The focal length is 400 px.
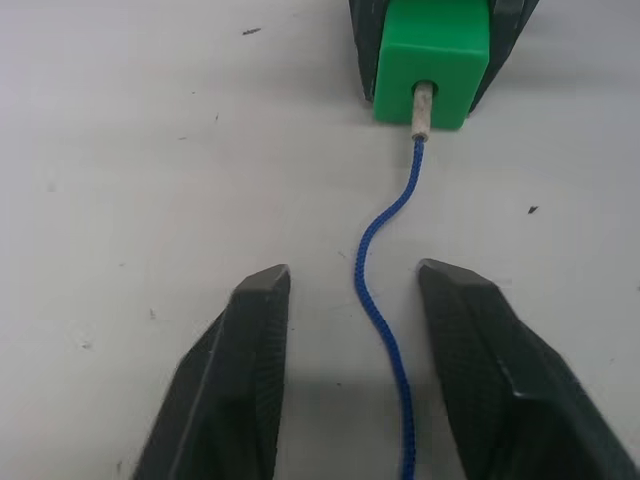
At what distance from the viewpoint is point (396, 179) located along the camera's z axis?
11.3 centimetres

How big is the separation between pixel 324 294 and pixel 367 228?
2.1 cm

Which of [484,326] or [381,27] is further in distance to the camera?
[381,27]

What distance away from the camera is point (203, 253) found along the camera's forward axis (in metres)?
0.10

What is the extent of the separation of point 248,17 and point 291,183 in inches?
3.27

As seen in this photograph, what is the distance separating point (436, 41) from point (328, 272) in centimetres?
6.4

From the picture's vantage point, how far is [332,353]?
9.1 centimetres

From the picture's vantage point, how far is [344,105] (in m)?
0.13

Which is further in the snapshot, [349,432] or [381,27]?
[381,27]

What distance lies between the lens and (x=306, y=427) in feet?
0.28

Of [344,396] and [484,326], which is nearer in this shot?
[484,326]

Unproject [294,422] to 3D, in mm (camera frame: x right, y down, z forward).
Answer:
(-6, 40, 85)

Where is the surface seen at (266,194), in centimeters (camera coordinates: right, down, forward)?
(-1.5, -1.3, 11.3)

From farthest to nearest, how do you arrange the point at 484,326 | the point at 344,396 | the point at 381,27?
1. the point at 381,27
2. the point at 344,396
3. the point at 484,326

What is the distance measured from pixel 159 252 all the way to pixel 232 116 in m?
0.05

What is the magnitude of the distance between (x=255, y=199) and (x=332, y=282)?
0.03 meters

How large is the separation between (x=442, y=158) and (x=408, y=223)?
25 millimetres

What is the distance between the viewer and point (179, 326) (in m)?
0.10

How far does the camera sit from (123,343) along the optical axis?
0.09m

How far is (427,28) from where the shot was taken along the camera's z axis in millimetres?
100

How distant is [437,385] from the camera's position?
0.09 m

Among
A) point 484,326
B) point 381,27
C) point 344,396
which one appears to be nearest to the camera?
point 484,326

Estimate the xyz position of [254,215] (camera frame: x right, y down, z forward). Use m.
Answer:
(-0.018, -0.006, 0.110)
